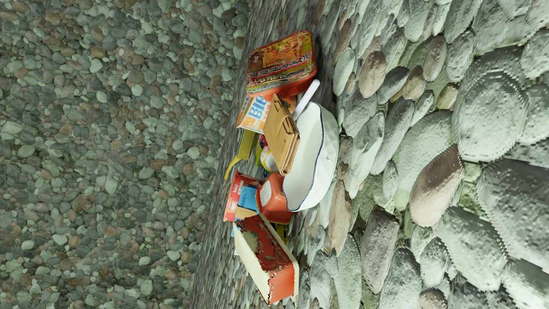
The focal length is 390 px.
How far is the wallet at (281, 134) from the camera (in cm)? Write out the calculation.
Edge pixels: (271, 99), (291, 167)
Physical size ≈ 13.7 cm
Size in pixels = √((291 - 271)² + (167 - 99)²) = 71 px
Distance from the camera = focal length · physical size / size in pixels = 390 · 13.7 / 71 = 75.3 cm
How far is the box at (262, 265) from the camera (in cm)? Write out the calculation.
Edge pixels: (244, 218), (289, 297)
Physical size ≈ 17.2 cm
Size in pixels = √((289 - 244)² + (297 - 218)²) = 91 px
Distance from the camera = focal length · physical size / size in pixels = 390 · 17.2 / 91 = 73.7 cm
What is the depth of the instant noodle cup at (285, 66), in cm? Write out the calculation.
Edge pixels: (247, 66), (317, 66)
Physical size ≈ 15.9 cm
Size in pixels = 317 - 247 = 70 px
Distance from the camera = focal length · physical size / size in pixels = 390 · 15.9 / 70 = 88.6 cm
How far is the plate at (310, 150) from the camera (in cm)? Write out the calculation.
Edge pixels: (319, 104), (295, 212)
Physical size ≈ 20.5 cm
Size in pixels = √((319 - 295)² + (212 - 104)²) = 111 px
Distance from the camera = focal length · physical size / size in pixels = 390 · 20.5 / 111 = 72.0 cm
